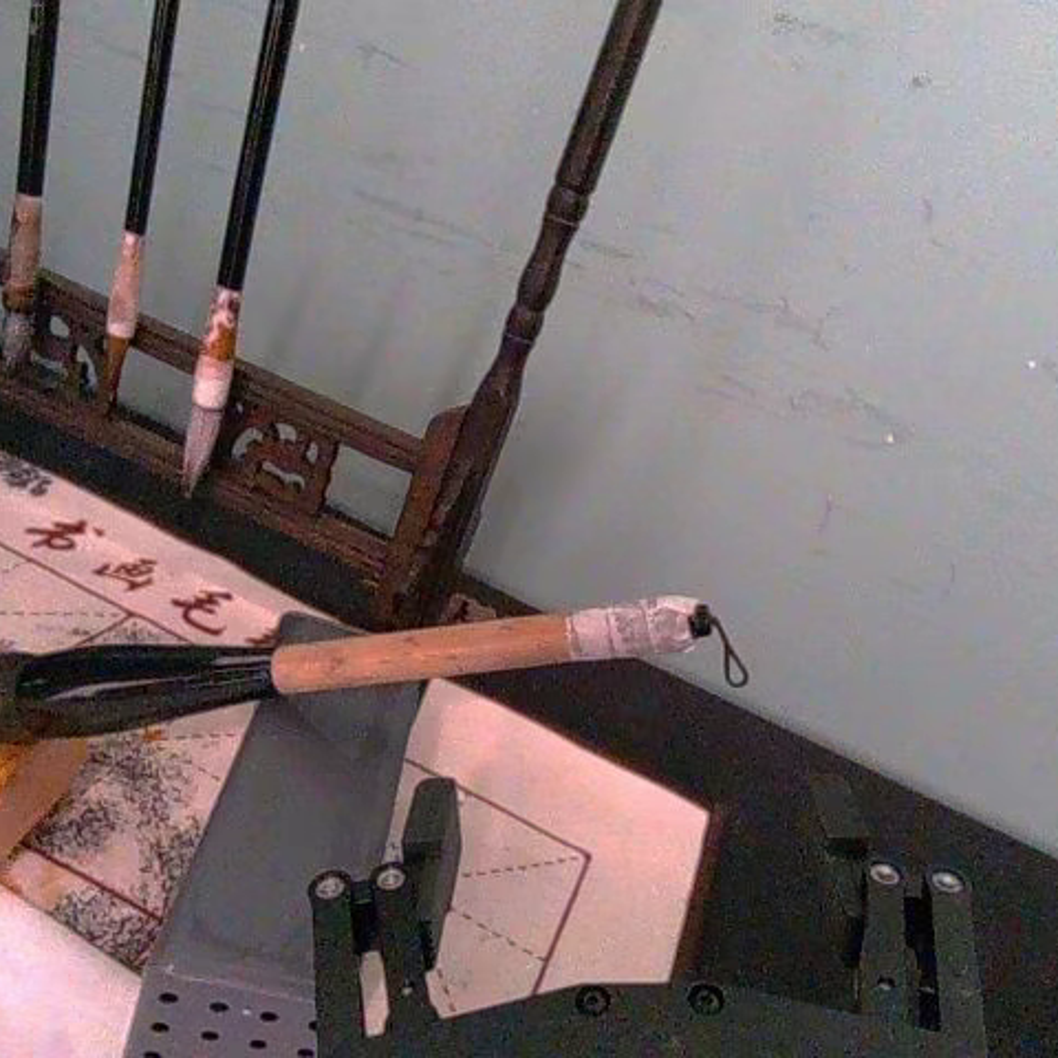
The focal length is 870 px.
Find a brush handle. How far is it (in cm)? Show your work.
Position in the image: (653, 627)
Endpoints: (272, 676), (693, 621)
Size in pixels = sqrt((693 - 272)^2 + (676 - 621)^2) = 425 px
Real size ≈ 11.3 cm
Depth = focal length * real size / size in pixels = 870 * 11.3 / 425 = 23.1 cm
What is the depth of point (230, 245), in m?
0.291
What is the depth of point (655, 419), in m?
0.410
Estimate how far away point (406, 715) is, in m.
0.255
